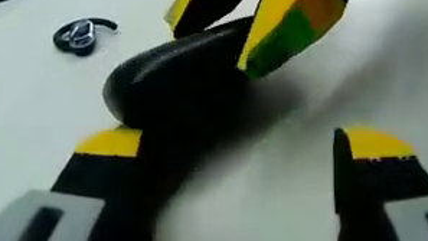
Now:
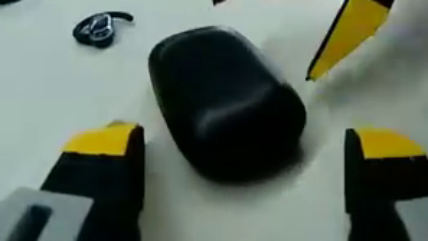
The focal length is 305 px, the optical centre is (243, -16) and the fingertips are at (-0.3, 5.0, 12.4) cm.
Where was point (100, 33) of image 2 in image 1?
[80, 41]
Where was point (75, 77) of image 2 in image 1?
[55, 83]
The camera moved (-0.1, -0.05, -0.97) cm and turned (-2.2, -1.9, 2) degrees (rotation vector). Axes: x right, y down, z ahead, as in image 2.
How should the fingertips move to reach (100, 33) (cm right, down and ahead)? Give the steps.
Same point in image 1: (80, 41)
Lens distortion: too large to triangulate
Estimated depth ~ 19.5 cm
Right of the camera ~ -10.0 cm
Down from the camera ~ 3.4 cm
Offset = (right, down, depth) - fingertips = (-10.0, 3.4, 19.5) - (-0.3, 5.0, 12.4) = (-9.7, -1.6, 7.1) cm
Between the fingers? no
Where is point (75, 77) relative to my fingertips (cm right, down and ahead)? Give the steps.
Same point in image 1: (55, 83)
Lens distortion: too large to triangulate
Estimated depth ~ 16.1 cm
Right of the camera ~ -10.3 cm
Down from the camera ~ 5.7 cm
Offset = (right, down, depth) - fingertips = (-10.3, 5.7, 16.1) - (-0.3, 5.0, 12.4) = (-10.0, 0.7, 3.7) cm
Between the fingers? no
